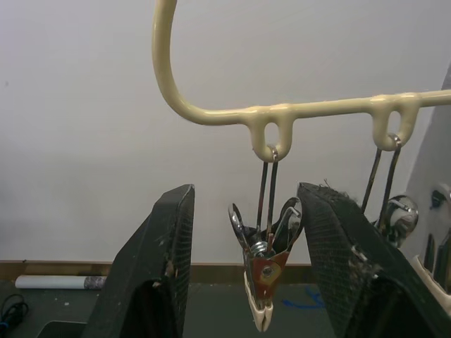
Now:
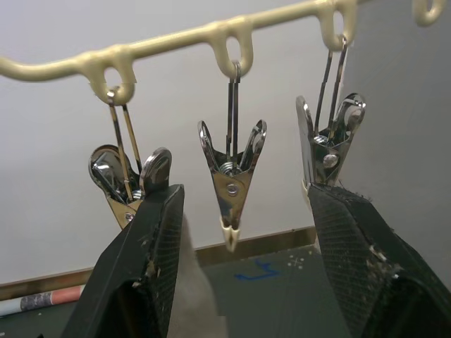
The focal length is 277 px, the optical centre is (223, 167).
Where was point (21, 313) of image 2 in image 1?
[83, 290]
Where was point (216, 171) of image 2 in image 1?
moved
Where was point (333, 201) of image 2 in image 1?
on the gripper
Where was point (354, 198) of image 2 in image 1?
on the gripper
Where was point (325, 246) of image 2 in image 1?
on the gripper
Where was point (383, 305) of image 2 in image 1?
on the gripper
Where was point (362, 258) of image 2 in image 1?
on the gripper
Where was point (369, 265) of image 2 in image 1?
on the gripper
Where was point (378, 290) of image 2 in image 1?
on the gripper
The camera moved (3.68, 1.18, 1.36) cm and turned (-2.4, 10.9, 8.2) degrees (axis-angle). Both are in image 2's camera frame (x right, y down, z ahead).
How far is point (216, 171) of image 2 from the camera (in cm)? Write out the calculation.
In image 1: it moved, so can't triangulate
Estimated depth ≈ 13.1 cm
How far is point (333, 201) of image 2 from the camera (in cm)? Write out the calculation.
In image 1: it moves with the camera, so can't triangulate
Estimated depth ≈ 8.3 cm
